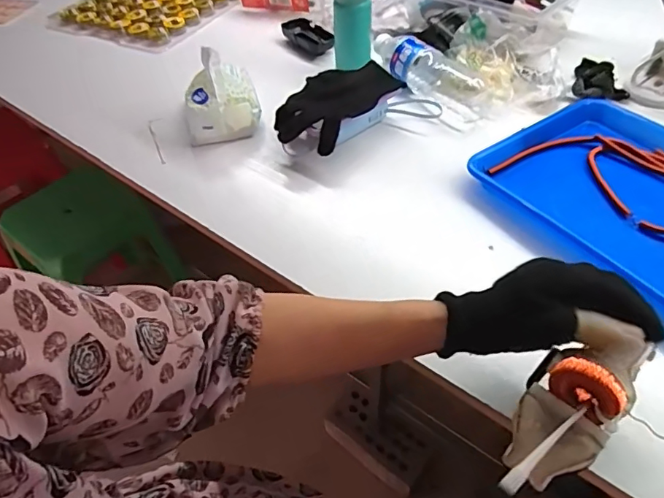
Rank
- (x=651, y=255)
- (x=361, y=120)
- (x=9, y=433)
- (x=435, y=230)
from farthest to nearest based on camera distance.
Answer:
(x=361, y=120) → (x=435, y=230) → (x=651, y=255) → (x=9, y=433)

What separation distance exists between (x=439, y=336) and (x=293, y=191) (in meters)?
0.344

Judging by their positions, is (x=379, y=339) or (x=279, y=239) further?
(x=279, y=239)

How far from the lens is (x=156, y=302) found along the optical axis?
31.4 cm

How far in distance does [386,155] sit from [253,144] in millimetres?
187

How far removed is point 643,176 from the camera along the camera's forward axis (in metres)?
0.616

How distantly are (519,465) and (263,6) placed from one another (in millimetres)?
958

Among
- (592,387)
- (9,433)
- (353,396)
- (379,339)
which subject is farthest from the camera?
(353,396)

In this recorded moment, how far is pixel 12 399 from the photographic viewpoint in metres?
0.203

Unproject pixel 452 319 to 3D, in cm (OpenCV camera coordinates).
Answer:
(8.5, 5.0, 35.6)

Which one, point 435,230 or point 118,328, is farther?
point 435,230

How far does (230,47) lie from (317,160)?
39.3 cm

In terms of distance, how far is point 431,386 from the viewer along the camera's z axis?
1.000 meters

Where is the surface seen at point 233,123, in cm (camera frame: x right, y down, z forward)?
(-13.7, -17.3, 70.0)

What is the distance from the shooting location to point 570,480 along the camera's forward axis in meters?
0.764

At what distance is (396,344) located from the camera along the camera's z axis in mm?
372

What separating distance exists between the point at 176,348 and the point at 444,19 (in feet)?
2.339

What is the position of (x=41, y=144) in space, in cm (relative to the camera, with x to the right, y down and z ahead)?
(-73.0, -26.0, 125.4)

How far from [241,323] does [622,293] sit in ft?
0.883

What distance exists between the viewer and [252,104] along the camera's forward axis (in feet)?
2.314

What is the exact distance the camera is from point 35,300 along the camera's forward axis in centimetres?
22.6

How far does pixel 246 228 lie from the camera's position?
0.642 m
